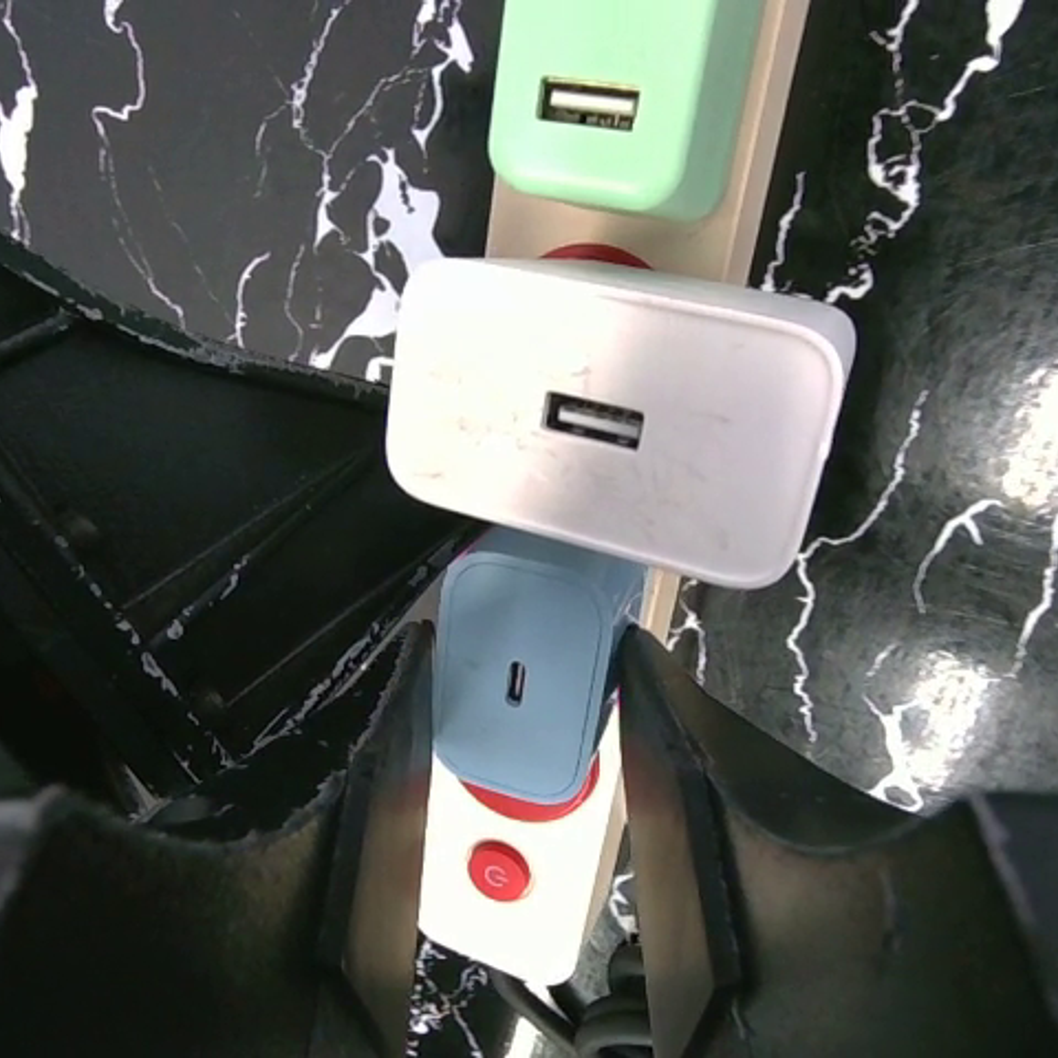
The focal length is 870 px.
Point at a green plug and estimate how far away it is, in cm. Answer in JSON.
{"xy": [620, 93], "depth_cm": 10.7}
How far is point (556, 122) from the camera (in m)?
0.112
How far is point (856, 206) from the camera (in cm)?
16.4
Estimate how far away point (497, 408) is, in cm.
10.7
